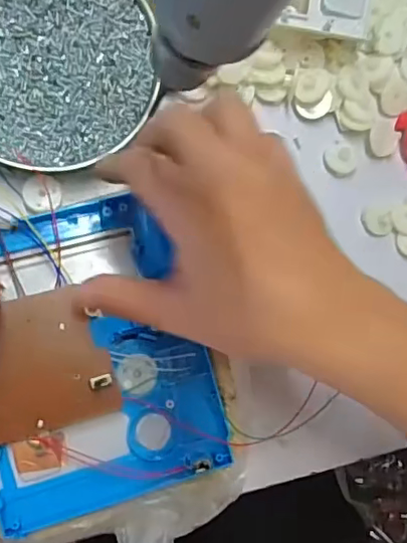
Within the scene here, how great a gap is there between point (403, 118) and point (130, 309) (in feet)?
0.81

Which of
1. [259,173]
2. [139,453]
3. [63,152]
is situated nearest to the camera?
[259,173]

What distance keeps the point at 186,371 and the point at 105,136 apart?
0.15 meters

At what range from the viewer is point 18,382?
11.85 inches

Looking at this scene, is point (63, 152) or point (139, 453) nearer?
point (139, 453)

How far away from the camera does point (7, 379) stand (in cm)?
30.0

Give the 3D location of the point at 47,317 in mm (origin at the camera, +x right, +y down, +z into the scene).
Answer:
(-86, 26, 308)

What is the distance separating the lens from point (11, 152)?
34.8 cm

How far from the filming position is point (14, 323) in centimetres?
30.4

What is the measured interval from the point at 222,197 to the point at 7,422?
0.550 ft

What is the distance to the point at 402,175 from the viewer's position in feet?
1.33

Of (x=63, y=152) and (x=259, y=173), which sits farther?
(x=63, y=152)

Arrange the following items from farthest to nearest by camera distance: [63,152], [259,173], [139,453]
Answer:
1. [63,152]
2. [139,453]
3. [259,173]

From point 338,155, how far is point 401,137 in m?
0.05

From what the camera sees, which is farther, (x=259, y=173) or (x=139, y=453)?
(x=139, y=453)

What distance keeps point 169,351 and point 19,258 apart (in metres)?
0.10

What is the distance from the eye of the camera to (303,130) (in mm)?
398

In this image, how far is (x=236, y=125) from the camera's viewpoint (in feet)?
0.92

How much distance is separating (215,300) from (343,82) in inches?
8.56

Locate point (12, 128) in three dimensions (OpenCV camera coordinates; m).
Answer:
(-0.115, -0.084, 0.352)

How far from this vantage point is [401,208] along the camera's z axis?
399mm

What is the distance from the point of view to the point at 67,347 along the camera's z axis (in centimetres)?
30.9

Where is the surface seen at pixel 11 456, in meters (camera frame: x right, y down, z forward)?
(-0.107, 0.102, 0.301)
